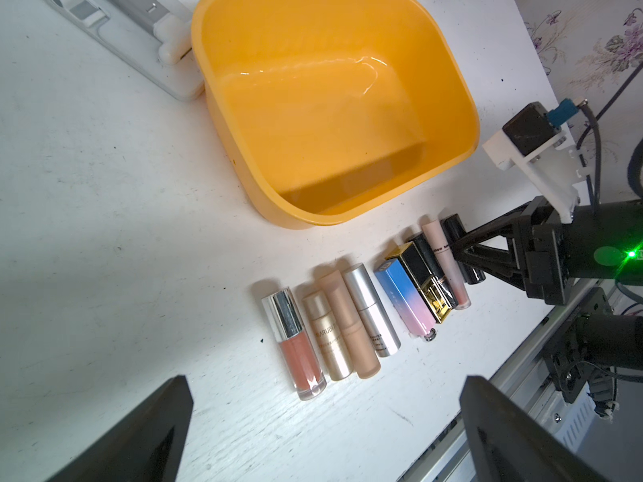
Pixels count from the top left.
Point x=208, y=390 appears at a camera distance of 186 millimeters.
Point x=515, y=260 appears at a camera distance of 238 millimeters.
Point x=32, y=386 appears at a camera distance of 154 millimeters.
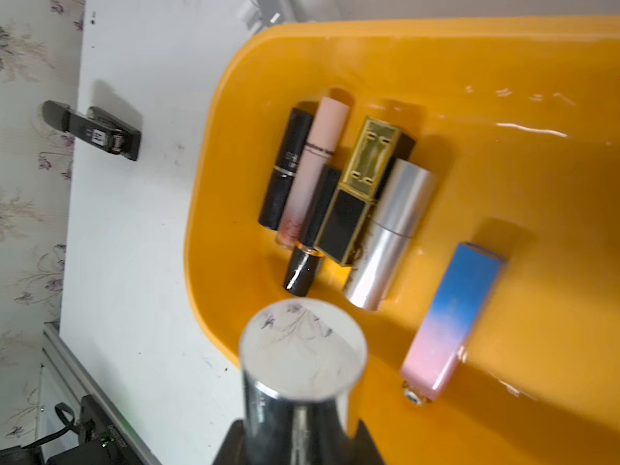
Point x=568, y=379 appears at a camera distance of 154 millimeters.
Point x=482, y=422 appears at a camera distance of 171 millimeters.
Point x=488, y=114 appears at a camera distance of 172 millimeters.
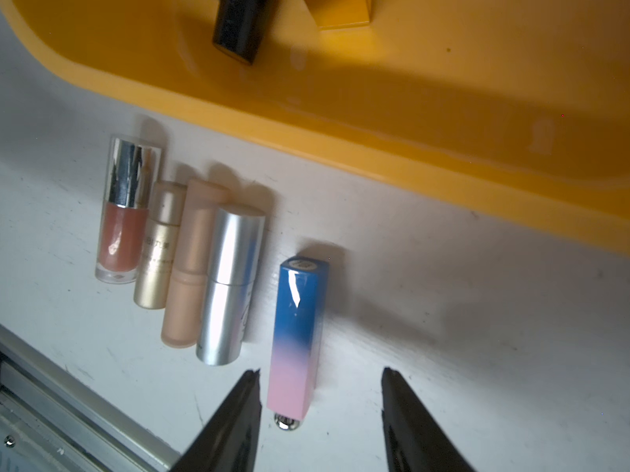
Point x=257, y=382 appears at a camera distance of 92 millimeters.
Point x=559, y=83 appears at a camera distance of 94 millimeters.
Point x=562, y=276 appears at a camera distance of 105 millimeters.
